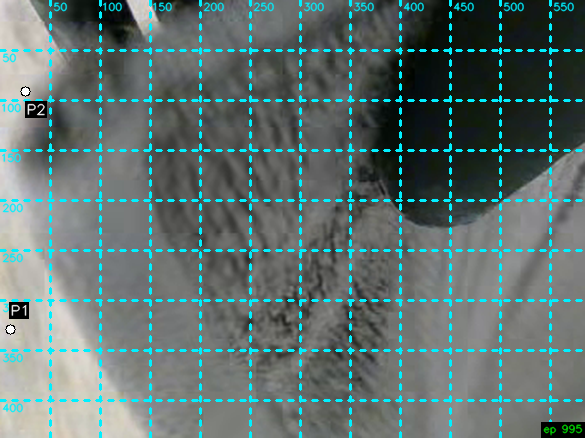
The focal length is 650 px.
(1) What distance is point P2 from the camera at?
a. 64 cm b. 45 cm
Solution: a
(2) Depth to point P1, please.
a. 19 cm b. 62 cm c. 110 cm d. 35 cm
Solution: b
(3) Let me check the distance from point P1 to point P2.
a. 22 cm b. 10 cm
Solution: a
